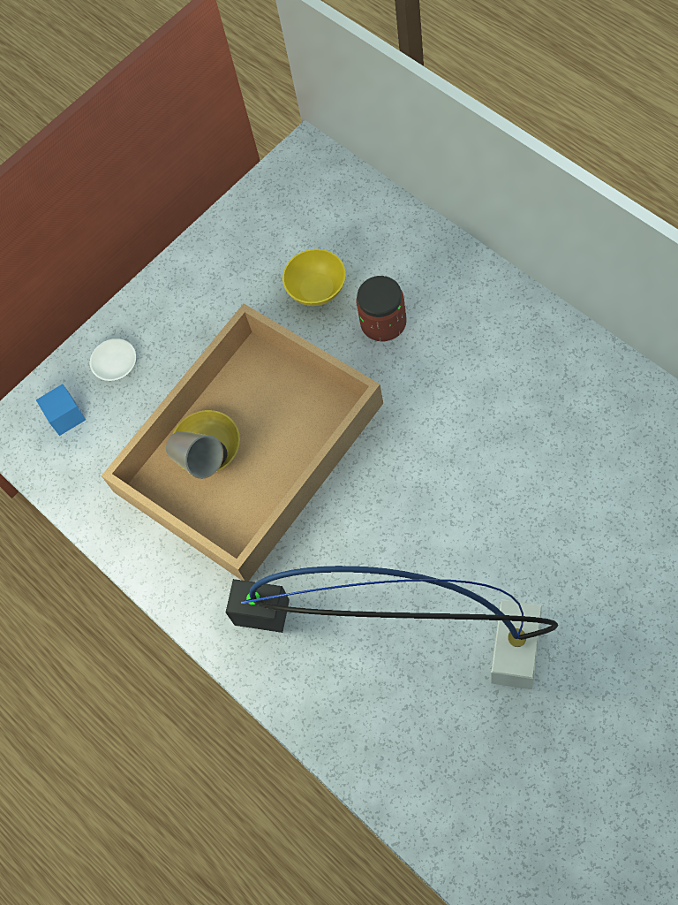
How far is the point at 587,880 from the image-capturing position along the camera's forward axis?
1751mm

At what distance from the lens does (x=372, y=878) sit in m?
2.421

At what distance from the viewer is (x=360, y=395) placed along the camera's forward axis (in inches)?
82.76

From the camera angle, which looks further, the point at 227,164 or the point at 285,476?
the point at 227,164

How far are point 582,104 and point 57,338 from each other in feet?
4.985

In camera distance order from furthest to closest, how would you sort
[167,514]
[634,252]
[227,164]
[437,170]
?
[227,164]
[437,170]
[167,514]
[634,252]

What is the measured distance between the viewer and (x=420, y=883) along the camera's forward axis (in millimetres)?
2407

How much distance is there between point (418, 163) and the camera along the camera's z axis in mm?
2166

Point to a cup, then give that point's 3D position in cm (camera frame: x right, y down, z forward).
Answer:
(195,452), at (-24.8, 0.1, 205.6)

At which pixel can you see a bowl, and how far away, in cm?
(313, 277), 222.1 cm

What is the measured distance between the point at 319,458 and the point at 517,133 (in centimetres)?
61.1

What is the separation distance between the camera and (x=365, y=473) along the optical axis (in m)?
2.053

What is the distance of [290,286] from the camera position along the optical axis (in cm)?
219.8

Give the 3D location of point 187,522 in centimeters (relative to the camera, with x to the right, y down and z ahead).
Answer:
(-26.1, 12.1, 205.0)

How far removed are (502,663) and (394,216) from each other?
0.900 meters

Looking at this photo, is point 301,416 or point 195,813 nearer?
point 301,416

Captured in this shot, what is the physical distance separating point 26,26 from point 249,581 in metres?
2.269

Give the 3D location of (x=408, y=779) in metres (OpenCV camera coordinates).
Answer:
(0.107, 0.504, 1.838)

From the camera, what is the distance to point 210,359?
2108mm
